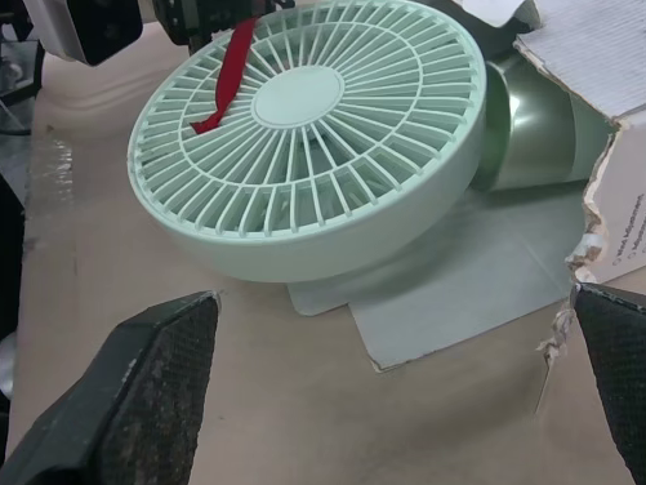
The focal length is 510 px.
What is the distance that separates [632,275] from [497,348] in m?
0.063

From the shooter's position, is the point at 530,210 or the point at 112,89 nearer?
the point at 530,210

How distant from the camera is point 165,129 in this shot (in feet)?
0.688

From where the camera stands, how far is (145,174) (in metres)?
0.195

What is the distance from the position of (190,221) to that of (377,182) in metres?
0.063

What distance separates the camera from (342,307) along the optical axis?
218 mm

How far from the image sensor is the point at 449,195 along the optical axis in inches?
6.58

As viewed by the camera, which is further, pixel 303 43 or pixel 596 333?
pixel 303 43

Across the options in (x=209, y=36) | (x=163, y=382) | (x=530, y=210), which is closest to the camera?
(x=163, y=382)

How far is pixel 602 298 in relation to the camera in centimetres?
8.5

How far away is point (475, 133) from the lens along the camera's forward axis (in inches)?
6.50

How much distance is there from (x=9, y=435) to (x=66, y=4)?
0.616 feet

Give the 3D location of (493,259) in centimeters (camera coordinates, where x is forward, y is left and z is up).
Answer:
(21.4, -7.3, -0.8)

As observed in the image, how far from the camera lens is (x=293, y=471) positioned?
17.6cm

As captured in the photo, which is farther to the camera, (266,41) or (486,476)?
(266,41)

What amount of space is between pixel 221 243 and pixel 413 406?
90mm

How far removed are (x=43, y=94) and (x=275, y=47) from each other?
0.283m

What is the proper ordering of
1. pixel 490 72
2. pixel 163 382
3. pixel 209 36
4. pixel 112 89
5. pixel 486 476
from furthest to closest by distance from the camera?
pixel 112 89
pixel 209 36
pixel 490 72
pixel 486 476
pixel 163 382

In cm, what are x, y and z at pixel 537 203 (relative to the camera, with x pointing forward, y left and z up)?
(22.7, -9.8, 1.8)

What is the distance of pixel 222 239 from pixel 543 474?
127 millimetres

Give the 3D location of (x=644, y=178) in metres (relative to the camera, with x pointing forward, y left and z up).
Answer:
(0.154, -0.101, 0.020)

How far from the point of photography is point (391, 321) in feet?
0.675

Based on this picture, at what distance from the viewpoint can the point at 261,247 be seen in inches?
6.24
